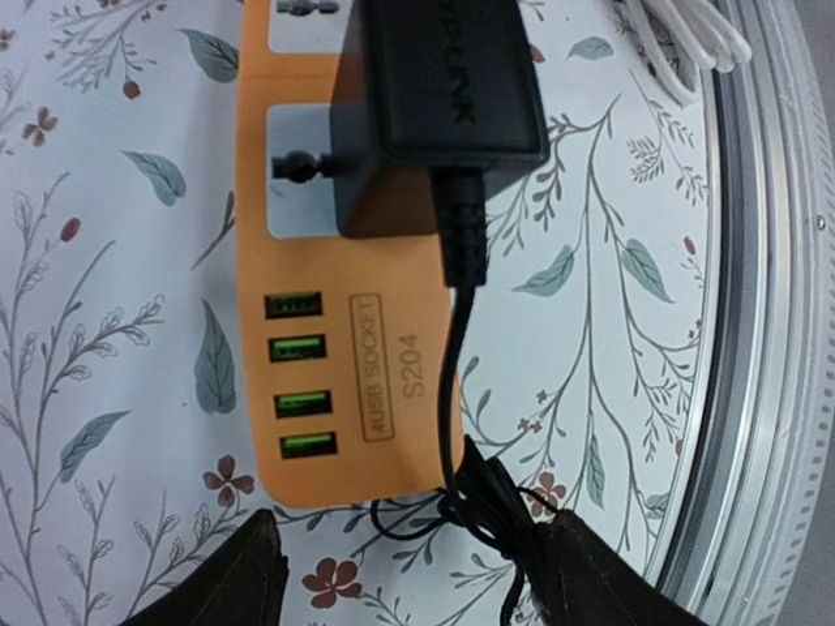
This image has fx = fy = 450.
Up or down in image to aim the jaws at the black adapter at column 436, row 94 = up
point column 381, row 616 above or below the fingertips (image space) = below
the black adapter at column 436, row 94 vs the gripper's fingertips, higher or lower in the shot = higher
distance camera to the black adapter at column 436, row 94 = 5.4 cm
